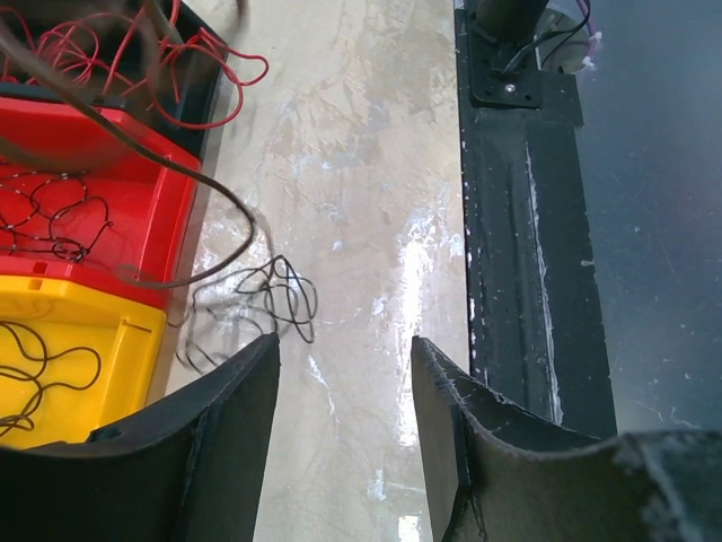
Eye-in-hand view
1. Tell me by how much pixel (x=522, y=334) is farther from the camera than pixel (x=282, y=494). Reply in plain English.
From the camera, pixel (x=522, y=334) is more distant than pixel (x=282, y=494) by 5.4 cm.
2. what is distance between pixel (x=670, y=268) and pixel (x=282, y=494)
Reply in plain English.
The distance from pixel (x=670, y=268) to pixel (x=282, y=494) is 36.8 cm.
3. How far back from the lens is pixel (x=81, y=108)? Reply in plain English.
In camera coordinates, pixel (x=81, y=108) has a depth of 28.7 cm.
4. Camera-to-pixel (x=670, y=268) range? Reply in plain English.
Seen from the camera, pixel (x=670, y=268) lies at a depth of 38.1 cm.
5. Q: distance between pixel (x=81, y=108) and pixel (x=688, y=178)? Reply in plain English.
distance from pixel (x=81, y=108) to pixel (x=688, y=178) is roughly 51.4 cm
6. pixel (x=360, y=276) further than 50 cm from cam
no
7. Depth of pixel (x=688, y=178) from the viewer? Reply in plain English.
The camera is separated from pixel (x=688, y=178) by 41.7 cm.
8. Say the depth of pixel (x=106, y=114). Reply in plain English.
The depth of pixel (x=106, y=114) is 28.9 cm.
